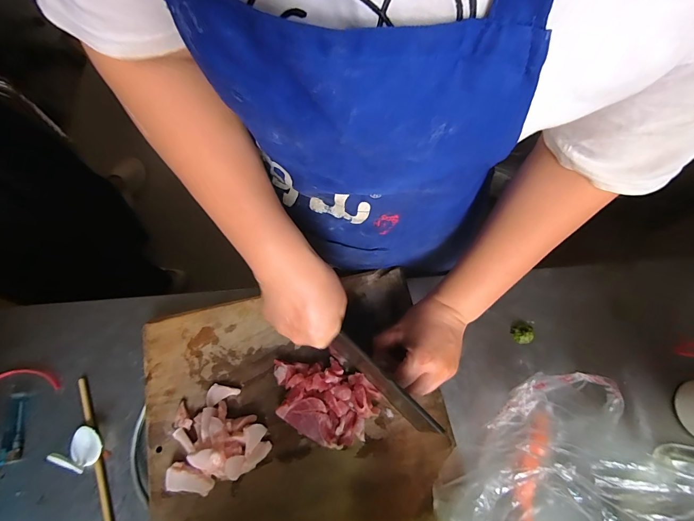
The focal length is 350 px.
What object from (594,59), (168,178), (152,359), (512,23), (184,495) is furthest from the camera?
(168,178)

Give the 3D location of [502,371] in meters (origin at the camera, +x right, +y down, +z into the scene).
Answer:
(0.208, 0.148, 0.463)

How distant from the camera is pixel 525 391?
0.402m

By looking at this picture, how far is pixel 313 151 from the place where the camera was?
230mm

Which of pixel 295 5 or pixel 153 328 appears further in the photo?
pixel 153 328

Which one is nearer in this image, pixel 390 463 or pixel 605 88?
pixel 605 88

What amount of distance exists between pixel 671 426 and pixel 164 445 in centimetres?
61.9

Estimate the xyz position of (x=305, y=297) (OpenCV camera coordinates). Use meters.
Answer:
(-0.039, 0.035, 0.331)

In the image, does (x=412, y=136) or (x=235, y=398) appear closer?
(x=412, y=136)

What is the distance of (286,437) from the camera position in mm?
414

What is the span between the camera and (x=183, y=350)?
450 mm

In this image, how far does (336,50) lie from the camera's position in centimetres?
14.5

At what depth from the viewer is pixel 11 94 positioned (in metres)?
1.232

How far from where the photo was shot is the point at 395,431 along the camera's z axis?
1.349 feet

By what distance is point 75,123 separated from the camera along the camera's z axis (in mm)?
1593

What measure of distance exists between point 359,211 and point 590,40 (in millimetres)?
233

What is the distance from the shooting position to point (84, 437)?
1.398 ft

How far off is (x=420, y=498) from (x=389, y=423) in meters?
0.082

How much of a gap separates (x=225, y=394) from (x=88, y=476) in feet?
0.642

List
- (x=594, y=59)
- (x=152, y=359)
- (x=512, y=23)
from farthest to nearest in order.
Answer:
(x=152, y=359) → (x=594, y=59) → (x=512, y=23)

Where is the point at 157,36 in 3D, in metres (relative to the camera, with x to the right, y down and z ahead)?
(-0.133, -0.158, 0.244)

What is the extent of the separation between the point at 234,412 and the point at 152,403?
0.332 ft

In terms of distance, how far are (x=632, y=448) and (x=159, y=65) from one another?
0.617m
